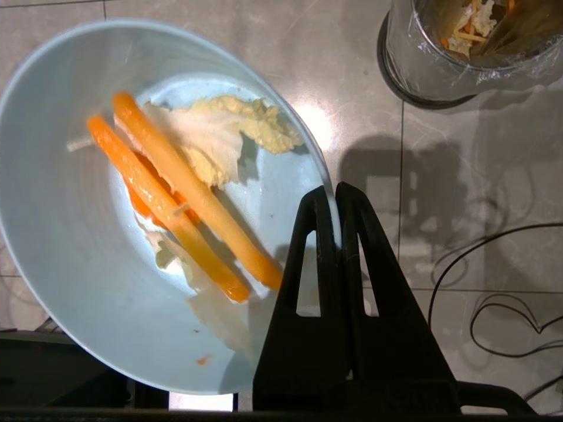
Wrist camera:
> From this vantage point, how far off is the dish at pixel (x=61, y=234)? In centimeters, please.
I'd say 14.8 cm.
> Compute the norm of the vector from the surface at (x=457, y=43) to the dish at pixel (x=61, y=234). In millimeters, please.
About 709 mm apart.
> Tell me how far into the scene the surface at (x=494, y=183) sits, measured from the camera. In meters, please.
Depth: 0.724 m.
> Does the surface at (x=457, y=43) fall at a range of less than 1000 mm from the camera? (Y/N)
Y
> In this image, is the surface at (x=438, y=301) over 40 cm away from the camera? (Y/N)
Y
